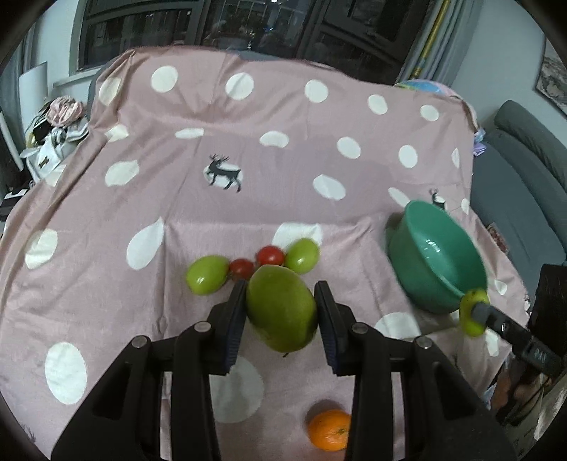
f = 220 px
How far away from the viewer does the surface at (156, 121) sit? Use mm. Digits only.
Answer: 400
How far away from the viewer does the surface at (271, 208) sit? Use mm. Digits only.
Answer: 328
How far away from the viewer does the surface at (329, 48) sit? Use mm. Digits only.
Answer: 943
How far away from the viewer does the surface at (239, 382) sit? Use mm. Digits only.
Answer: 163
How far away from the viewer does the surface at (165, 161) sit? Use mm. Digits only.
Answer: 330
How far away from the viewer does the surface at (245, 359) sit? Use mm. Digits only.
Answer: 181
